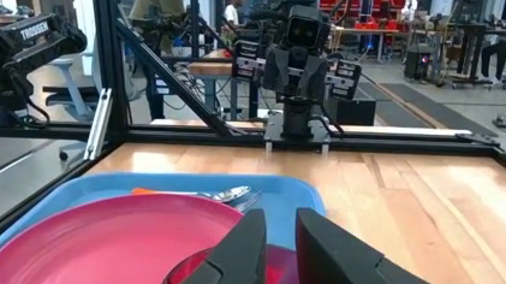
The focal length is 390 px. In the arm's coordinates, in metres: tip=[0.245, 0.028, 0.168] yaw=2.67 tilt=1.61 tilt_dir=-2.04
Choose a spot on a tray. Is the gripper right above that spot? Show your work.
Tray: pixel (289, 194)
Spot straight below the gripper: below the image
Offset right in the image ≈ 0.044 m
Offset up in the image ≈ 0.415 m
Image right, in the arm's axes = (cos(yaw), sin(yaw)) = (cos(2.67), sin(2.67)) = (-0.891, 0.454)
Image up, in the arm's axes = (-sin(yaw), cos(yaw)) = (-0.454, -0.891)
Move = offset right * image right + offset up * image up = 0.044 * (-0.891, 0.454) + 0.415 * (-0.454, -0.891) = (-0.228, -0.350) m
Target = tip + move = (0.245, 0.028) + (-0.228, -0.350) = (0.017, -0.322) m
Distance to move = sqrt((-0.228)^2 + (-0.350)^2) = 0.418 m
Lined up (within 0.02 m)? 0.418 >= 0.02, so no
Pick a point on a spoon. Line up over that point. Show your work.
Spoon: pixel (234, 194)
Spot straight below the gripper: below the image
Offset right in the image ≈ -0.034 m
Offset up in the image ≈ 0.413 m
Image right, in the arm's axes = (cos(yaw), sin(yaw)) = (cos(2.67), sin(2.67)) = (-0.891, 0.454)
Image up, in the arm's axes = (-sin(yaw), cos(yaw)) = (-0.454, -0.891)
Move = offset right * image right + offset up * image up = -0.034 * (-0.891, 0.454) + 0.413 * (-0.454, -0.891) = (-0.157, -0.383) m
Target = tip + move = (0.245, 0.028) + (-0.157, -0.383) = (0.088, -0.355) m
Distance to move = sqrt((-0.157)^2 + (-0.383)^2) = 0.414 m
Lined up before the move (within 0.02 m)? 0.414 >= 0.02, so no
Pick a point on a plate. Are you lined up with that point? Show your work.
Plate: pixel (88, 261)
Spot straight below the gripper: below the image
Offset right in the image ≈ -0.177 m
Offset up in the image ≈ 0.242 m
Image right, in the arm's axes = (cos(yaw), sin(yaw)) = (cos(2.67), sin(2.67)) = (-0.891, 0.454)
Image up, in the arm's axes = (-sin(yaw), cos(yaw)) = (-0.454, -0.891)
Move = offset right * image right + offset up * image up = -0.177 * (-0.891, 0.454) + 0.242 * (-0.454, -0.891) = (0.048, -0.296) m
Target = tip + move = (0.245, 0.028) + (0.048, -0.296) = (0.293, -0.268) m
Distance to move = sqrt(0.048^2 + (-0.296)^2) = 0.300 m
Lined up (within 0.02 m)? 0.300 >= 0.02, so no
